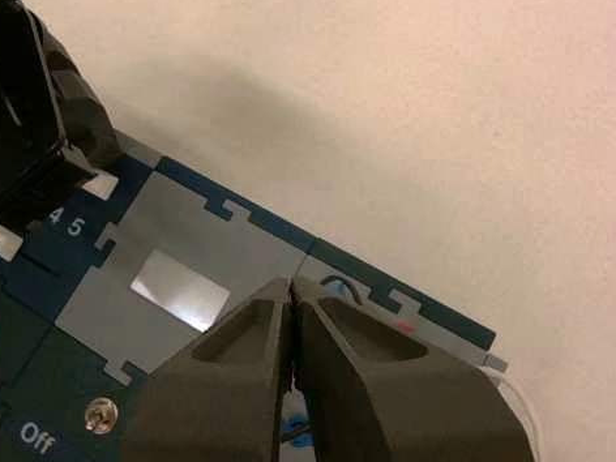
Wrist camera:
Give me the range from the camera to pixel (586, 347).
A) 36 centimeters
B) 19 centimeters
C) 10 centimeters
A)
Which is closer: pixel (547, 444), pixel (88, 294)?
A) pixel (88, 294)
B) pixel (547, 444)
A)
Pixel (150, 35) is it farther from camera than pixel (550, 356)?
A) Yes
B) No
A)
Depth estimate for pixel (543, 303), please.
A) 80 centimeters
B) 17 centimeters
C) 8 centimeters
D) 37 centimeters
D)
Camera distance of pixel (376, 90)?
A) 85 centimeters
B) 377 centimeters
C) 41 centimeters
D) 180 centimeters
C)
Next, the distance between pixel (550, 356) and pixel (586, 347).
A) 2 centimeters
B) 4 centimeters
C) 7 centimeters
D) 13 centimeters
A)
